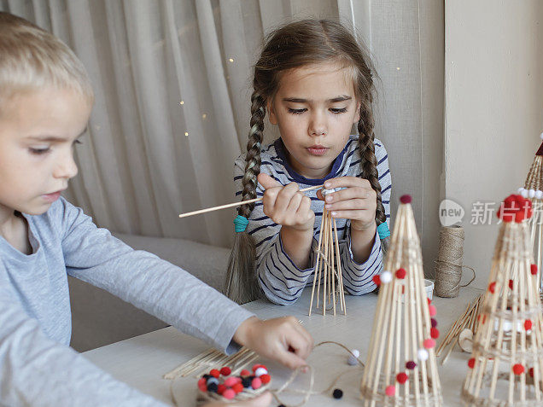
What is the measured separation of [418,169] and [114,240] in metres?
0.69

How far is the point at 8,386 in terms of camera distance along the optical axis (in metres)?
0.63

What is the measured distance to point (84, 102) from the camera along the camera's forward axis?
79 centimetres

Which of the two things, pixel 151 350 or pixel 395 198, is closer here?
pixel 151 350

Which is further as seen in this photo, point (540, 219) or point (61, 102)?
point (540, 219)

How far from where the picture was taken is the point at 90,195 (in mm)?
2435

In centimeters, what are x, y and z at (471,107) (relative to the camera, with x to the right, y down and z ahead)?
(39, -19, 111)

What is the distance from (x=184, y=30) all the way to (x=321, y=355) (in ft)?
4.18

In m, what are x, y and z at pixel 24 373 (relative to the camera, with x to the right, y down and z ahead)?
(-0.27, 0.18, 0.62)

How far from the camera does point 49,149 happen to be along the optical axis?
76 centimetres

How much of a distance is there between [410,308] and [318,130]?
20.7 inches

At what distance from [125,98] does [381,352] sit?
66.9 inches

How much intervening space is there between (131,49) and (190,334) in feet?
4.51

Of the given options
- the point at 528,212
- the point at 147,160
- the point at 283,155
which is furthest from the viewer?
the point at 147,160

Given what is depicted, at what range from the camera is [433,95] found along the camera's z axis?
1249mm

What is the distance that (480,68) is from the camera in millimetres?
1082

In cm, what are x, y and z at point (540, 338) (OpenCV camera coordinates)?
(32, 16, 67)

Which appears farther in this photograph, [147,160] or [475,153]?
[147,160]

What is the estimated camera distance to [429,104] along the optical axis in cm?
126

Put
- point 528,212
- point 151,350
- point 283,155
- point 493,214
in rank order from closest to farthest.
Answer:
point 528,212 < point 151,350 < point 493,214 < point 283,155

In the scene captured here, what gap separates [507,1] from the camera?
3.37 ft

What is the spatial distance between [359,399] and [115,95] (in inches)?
70.1

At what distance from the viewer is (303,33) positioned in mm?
1183
